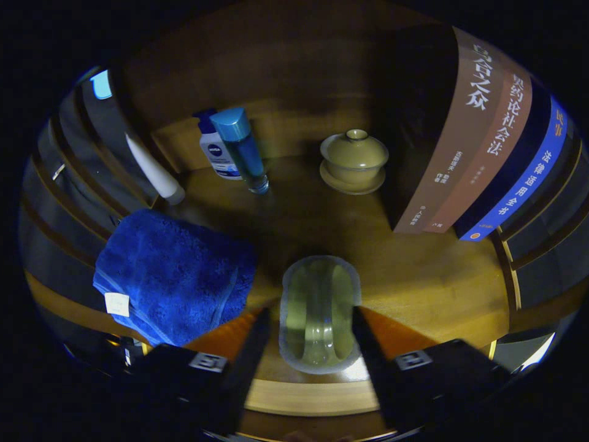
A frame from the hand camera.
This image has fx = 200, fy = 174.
(1) distance from camera to the white bottle at 213,150? Measure in centimeters.
Solution: It's about 24.2 centimetres away.
(2) How far apart are the lidded ceramic cup at 353,161 and the white tube at 157,172 in real space, point to point? Measure in centimeters.
Solution: The distance is about 26.8 centimetres.
(3) Which would the camera see as farther away: the wooden counter at 430,276 or the white tube at 157,172?
Solution: I'd go with the white tube.
(4) what is distance of the blue-capped bottle at 243,150 to the camera
Measure in centimeters.
Solution: I'd estimate 20.9 centimetres.
(5) Camera-to-lidded ceramic cup at 353,161 range? Measure in centimeters.
Solution: 20.3 centimetres.
(6) Tell me if pixel 445,286 is farther away than pixel 210,103.
Solution: no
